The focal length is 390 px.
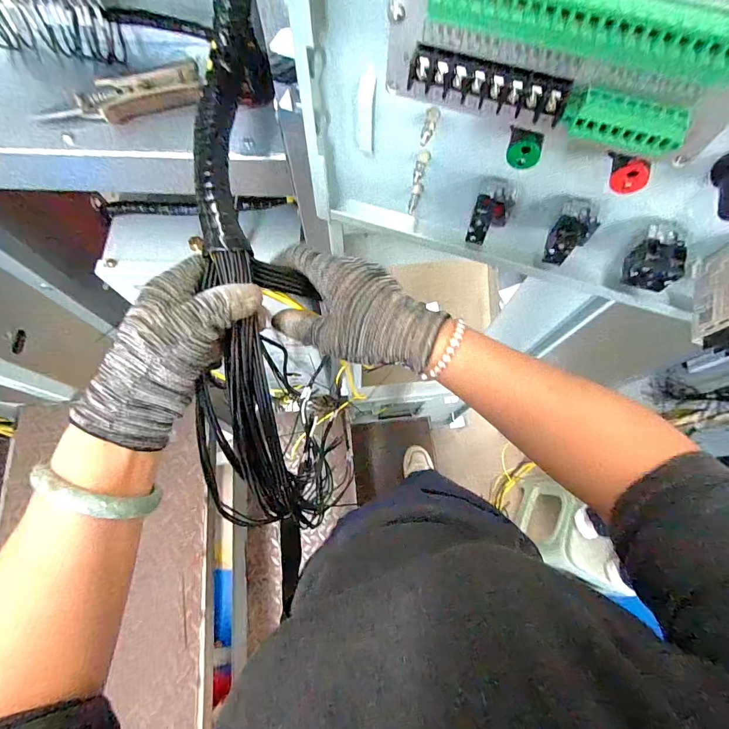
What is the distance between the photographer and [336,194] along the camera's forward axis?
0.38m

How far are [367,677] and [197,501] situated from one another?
2.260 ft

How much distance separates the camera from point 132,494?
246 mm

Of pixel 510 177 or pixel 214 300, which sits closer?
pixel 214 300

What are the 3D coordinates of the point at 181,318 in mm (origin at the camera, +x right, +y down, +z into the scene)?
(-108, -27, 229)

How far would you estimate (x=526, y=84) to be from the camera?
0.16 metres

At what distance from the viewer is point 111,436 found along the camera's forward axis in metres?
0.22

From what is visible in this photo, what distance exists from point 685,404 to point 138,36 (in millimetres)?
1397

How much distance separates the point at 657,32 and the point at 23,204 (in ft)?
2.32

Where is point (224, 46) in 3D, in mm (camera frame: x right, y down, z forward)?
(-112, -254, 310)

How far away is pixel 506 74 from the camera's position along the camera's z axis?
16.3 cm

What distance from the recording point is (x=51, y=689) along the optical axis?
0.22 m

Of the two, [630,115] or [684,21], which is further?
[630,115]

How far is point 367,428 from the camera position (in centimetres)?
140.2

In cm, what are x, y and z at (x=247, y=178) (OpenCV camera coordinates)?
(-14.6, -23.1, 48.0)

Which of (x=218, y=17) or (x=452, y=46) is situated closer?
(x=452, y=46)

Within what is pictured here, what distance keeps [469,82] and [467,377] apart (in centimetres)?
17.1

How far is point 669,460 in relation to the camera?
23.9 cm

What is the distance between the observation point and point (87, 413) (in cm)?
22.0

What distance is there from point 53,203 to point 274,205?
0.32 metres

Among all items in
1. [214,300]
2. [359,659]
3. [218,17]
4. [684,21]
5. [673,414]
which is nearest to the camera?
[684,21]

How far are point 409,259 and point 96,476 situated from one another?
37.7cm

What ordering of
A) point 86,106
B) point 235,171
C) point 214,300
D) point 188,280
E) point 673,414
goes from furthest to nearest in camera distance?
1. point 673,414
2. point 235,171
3. point 86,106
4. point 188,280
5. point 214,300
